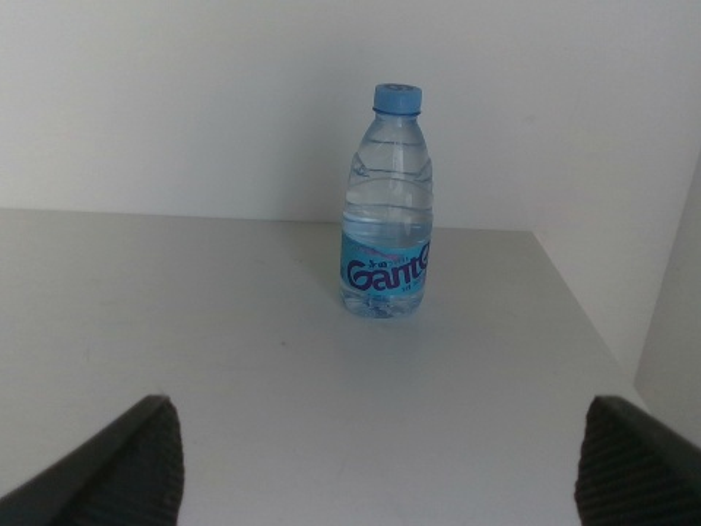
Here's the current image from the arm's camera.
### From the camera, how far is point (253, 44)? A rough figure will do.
About 58 centimeters.

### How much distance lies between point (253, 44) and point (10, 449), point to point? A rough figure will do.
About 38 centimeters.

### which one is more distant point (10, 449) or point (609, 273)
Point (609, 273).

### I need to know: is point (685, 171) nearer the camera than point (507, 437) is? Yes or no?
No.

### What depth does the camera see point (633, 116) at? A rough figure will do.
About 64 centimeters.

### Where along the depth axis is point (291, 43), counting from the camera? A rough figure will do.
About 58 centimeters.

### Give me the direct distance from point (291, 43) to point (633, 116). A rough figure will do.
About 33 centimeters.

